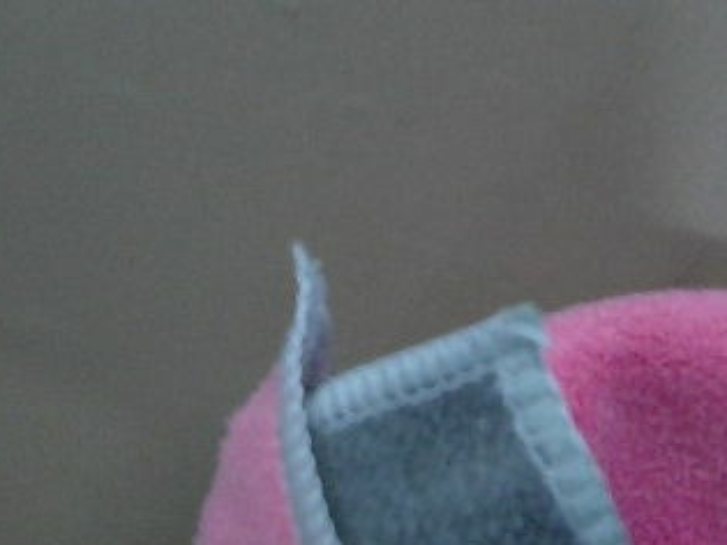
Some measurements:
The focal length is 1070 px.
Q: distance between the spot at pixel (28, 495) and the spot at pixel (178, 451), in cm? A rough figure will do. Around 3 cm, point to point.
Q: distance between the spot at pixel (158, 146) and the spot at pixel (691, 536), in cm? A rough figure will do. Around 11 cm, point to point.
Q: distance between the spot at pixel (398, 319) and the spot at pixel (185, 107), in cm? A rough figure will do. Around 5 cm, point to point.
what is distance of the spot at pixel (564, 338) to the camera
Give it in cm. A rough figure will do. Roughly 17 cm.
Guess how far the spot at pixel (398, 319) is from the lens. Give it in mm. 195 mm or so.
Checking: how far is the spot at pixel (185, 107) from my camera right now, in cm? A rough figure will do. That's 19 cm.
